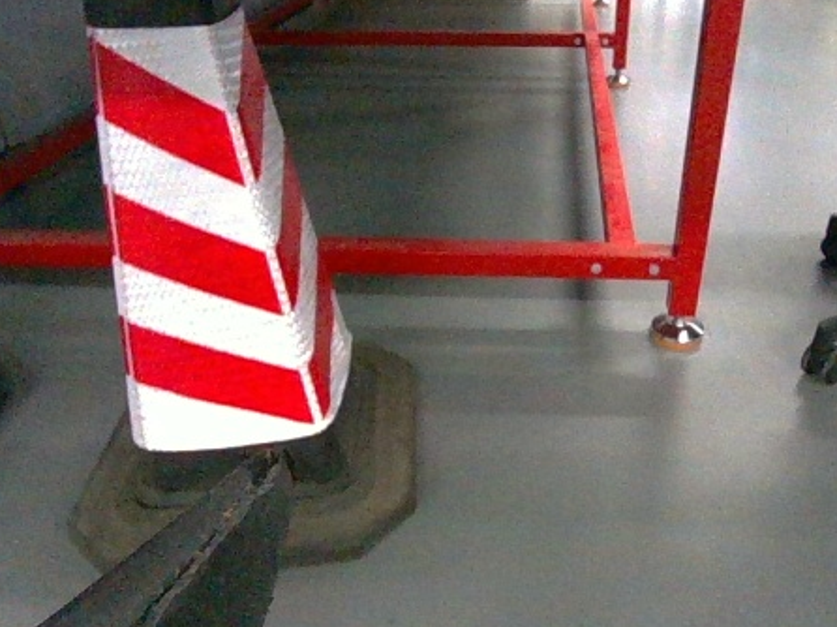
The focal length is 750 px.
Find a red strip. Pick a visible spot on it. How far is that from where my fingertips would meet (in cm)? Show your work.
Where the fingertips would meet: pixel (589, 471), depth ≈ 10.1 cm
Red strip: pixel (162, 115), depth ≈ 63.6 cm
Ahead = object depth − fingertip depth = 63.6 − 10.1 = 53.5 cm
Right of the fingertips ≈ -31.6 cm
Down from the fingertips ≈ -18.2 cm
Total distance = √(ahead² + right² + down²) = √(53.5² + (-31.6)² + (-18.2)²) = 64.7 cm
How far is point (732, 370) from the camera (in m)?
1.055
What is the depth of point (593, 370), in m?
1.053
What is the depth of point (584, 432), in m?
0.946
